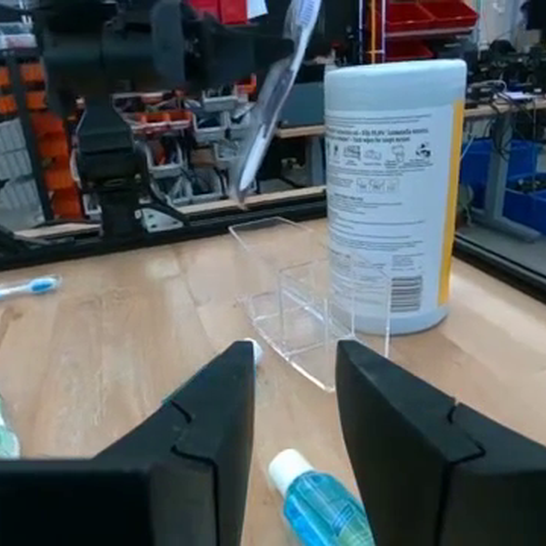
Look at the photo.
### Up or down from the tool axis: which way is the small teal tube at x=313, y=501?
down

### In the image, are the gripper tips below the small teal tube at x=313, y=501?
no

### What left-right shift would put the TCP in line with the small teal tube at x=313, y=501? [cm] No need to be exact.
2 cm right

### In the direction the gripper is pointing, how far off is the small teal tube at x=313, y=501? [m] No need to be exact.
0.09 m

